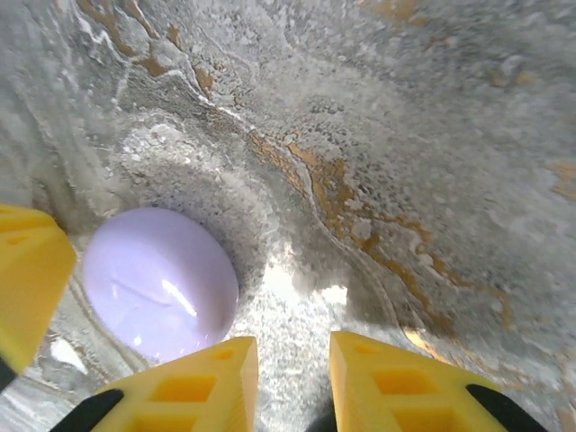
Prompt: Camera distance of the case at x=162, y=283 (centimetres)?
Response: 9.3

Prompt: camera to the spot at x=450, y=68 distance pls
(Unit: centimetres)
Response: 7.0

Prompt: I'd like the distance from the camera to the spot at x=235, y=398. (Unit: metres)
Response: 0.064

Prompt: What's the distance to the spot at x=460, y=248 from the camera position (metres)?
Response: 0.083

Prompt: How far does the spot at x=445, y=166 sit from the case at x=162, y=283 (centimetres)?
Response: 7.6

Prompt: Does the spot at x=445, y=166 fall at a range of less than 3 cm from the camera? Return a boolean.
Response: False

